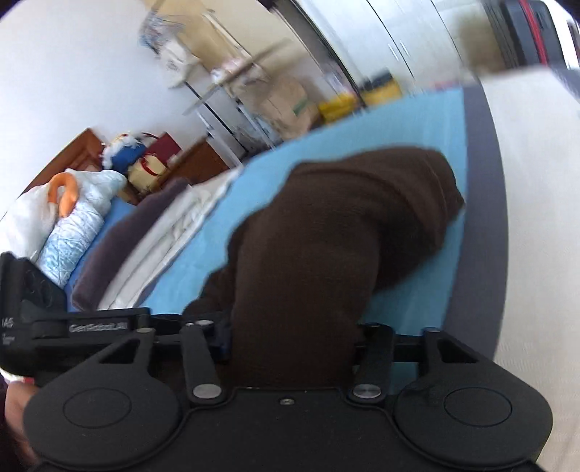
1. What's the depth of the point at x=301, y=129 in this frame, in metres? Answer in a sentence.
The range from the camera to the point at x=301, y=129 is 1.379 metres.
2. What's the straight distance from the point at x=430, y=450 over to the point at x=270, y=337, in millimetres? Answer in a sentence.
The actual distance between the point at x=430, y=450 and the point at x=270, y=337 is close to 64 millimetres.
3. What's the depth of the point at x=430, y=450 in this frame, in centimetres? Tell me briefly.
The point at x=430, y=450 sits 3.7 centimetres from the camera.
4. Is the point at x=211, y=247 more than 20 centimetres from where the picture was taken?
Yes.
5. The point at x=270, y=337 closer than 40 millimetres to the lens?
No.
